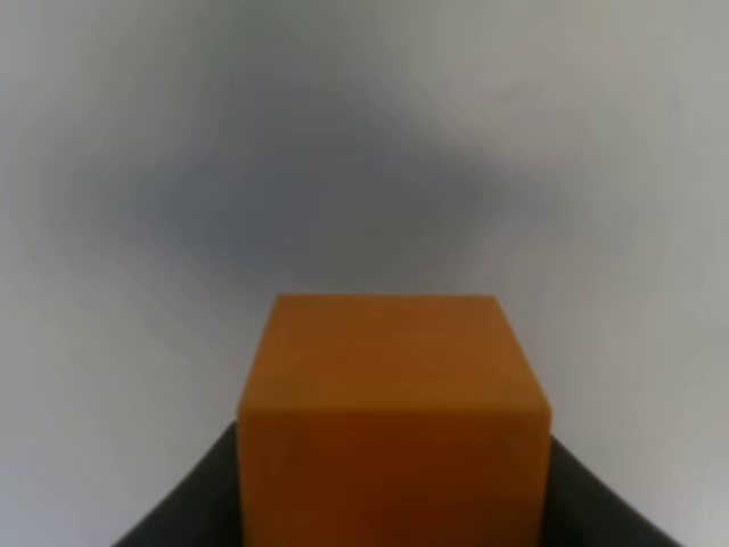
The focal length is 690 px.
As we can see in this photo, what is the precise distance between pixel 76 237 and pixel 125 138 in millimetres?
31

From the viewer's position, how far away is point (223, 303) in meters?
0.19

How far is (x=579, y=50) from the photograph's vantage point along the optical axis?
163mm

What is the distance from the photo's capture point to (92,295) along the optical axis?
0.19 metres

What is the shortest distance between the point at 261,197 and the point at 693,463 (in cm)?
13.9

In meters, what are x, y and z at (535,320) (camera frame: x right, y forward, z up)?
(0.046, 0.184, -0.013)

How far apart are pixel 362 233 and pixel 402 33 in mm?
50

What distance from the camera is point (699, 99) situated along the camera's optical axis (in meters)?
0.16

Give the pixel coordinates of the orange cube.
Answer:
(393,416)

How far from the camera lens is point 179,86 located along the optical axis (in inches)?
6.80

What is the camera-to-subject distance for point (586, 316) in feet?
0.60

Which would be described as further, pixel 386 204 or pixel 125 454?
pixel 125 454

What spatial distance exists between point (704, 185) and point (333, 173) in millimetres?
91

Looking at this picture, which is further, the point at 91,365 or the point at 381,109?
the point at 91,365

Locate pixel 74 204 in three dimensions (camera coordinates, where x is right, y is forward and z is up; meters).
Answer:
(-0.076, 0.184, 0.017)

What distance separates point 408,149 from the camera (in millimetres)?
173

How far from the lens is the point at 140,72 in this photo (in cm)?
17.3
